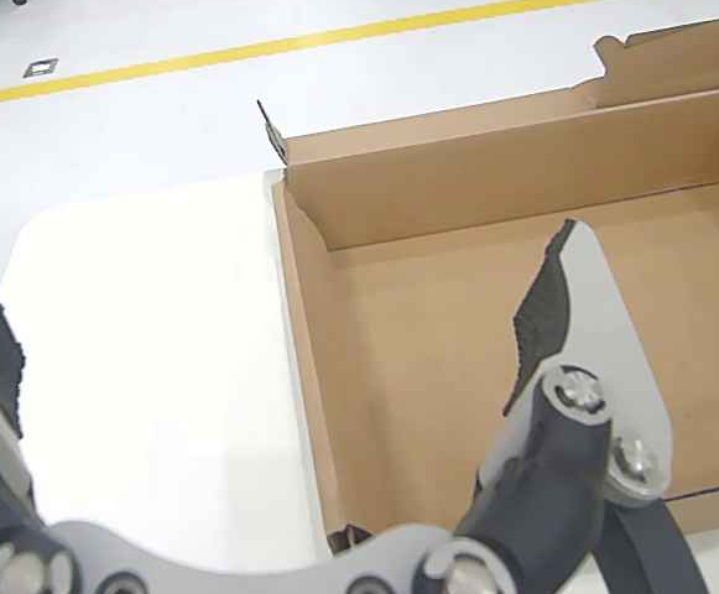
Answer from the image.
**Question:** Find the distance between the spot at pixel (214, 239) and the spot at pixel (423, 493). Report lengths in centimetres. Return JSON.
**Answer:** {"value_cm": 22.9}

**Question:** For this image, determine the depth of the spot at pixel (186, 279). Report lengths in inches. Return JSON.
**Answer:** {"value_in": 16.3}

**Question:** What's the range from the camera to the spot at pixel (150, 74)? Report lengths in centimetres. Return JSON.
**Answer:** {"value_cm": 193.0}

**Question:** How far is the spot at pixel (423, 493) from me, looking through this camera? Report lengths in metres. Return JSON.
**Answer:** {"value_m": 0.310}

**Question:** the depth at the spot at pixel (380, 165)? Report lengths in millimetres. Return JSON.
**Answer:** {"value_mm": 392}

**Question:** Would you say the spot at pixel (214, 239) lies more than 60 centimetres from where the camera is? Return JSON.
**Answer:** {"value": false}

